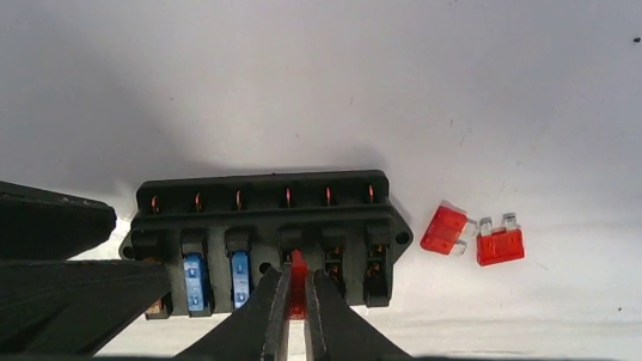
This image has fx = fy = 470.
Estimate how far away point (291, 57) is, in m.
0.165
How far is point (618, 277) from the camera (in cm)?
20.5
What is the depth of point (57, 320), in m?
0.115
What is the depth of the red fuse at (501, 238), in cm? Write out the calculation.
Real size ≈ 1.8 cm
Opposite edges: (477, 243), (521, 235)
Size in pixels = √((521 - 477)² + (243 - 235)²) = 45 px
Distance from the camera = focal length × real size / size in pixels = 470 × 1.8 / 45 = 18.8 cm
